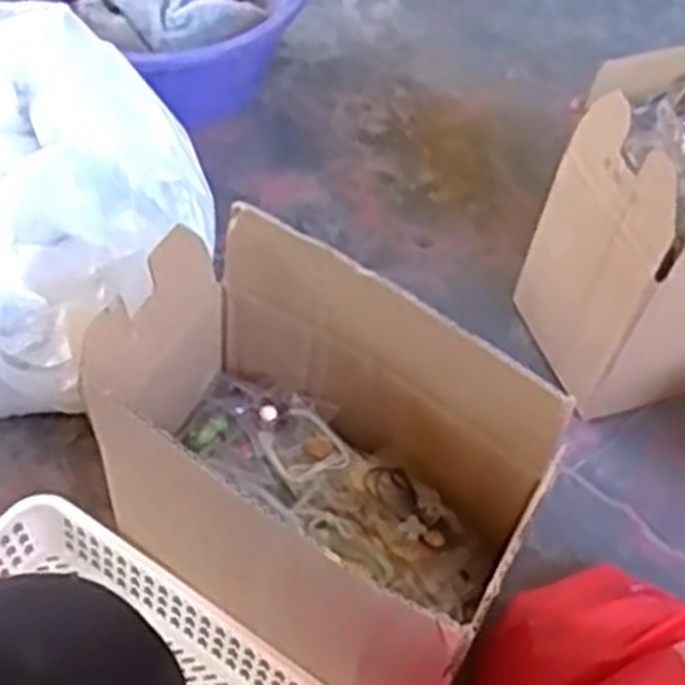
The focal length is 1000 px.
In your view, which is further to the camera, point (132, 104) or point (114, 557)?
point (132, 104)

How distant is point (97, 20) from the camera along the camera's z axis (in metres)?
0.947

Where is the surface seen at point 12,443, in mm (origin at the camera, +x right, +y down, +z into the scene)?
(-243, 74, 721)

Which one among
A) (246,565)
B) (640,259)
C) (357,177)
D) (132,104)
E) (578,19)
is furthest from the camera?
(578,19)

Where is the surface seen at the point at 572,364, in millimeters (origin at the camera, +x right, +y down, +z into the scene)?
(171, 17, 757)

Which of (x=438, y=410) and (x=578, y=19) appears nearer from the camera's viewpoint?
(x=438, y=410)

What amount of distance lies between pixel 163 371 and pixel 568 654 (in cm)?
29.2

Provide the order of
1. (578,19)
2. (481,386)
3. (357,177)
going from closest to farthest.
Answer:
(481,386) → (357,177) → (578,19)

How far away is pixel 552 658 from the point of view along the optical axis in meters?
0.592

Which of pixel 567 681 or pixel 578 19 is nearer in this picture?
pixel 567 681

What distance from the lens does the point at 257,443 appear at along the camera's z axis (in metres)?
0.612

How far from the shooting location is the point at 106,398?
0.479 meters

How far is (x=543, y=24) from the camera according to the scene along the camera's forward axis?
1.093m

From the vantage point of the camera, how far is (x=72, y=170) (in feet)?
2.297

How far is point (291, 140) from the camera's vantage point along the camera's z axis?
0.940m

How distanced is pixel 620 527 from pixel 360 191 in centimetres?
38.1

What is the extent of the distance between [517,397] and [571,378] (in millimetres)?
206

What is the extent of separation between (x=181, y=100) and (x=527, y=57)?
37.0 cm

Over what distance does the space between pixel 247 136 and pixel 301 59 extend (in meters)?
0.131

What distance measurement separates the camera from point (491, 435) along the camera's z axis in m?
0.579

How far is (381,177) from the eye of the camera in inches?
36.70

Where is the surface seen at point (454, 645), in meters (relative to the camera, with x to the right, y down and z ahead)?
(0.050, 0.135, 0.440)

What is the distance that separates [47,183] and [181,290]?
18.6 centimetres
